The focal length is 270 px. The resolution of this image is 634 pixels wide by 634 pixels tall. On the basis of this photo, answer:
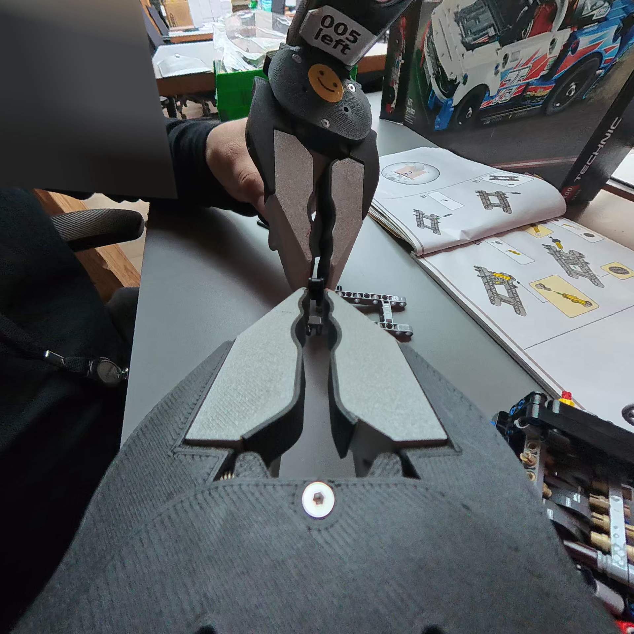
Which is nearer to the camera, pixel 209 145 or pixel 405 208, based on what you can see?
pixel 209 145

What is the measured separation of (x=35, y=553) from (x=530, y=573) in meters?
0.30

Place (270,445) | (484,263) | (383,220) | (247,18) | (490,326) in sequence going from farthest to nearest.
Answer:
(247,18)
(383,220)
(484,263)
(490,326)
(270,445)

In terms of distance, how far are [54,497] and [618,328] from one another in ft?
1.46

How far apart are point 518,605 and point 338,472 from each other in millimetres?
131

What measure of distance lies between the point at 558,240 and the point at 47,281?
500 millimetres

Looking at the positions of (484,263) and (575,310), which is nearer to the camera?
(575,310)

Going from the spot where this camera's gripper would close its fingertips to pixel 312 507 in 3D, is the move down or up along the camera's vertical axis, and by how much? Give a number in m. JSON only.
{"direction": "down", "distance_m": 0.051}

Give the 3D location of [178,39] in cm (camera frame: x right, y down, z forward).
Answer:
(-114.3, -229.5, 220.0)

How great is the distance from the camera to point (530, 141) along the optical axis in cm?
32.4

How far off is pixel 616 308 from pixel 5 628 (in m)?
0.51

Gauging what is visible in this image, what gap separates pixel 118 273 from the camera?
97.7 cm

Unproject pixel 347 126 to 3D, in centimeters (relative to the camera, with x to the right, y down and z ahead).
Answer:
(2.0, -12.5, 17.5)

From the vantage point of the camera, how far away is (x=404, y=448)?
6.3 centimetres

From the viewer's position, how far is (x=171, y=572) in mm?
41

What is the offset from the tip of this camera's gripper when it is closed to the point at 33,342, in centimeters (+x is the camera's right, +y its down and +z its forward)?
(-21.3, 3.3, 4.7)

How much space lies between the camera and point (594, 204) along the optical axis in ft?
1.07

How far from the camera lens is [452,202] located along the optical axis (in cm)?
33.0

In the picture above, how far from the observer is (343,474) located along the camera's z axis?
0.16m

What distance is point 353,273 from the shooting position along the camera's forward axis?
0.27m

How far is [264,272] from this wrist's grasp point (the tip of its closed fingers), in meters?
0.14

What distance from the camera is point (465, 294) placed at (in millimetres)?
237

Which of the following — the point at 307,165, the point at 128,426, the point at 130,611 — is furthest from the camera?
the point at 128,426

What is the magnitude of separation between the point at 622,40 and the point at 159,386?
1.587 feet

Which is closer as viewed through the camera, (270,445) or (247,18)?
(270,445)

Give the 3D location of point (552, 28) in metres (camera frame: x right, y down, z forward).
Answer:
(0.246, -0.302, 0.279)

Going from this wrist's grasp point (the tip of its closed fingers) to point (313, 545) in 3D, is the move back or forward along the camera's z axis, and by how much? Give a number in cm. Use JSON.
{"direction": "back", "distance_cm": 10.9}
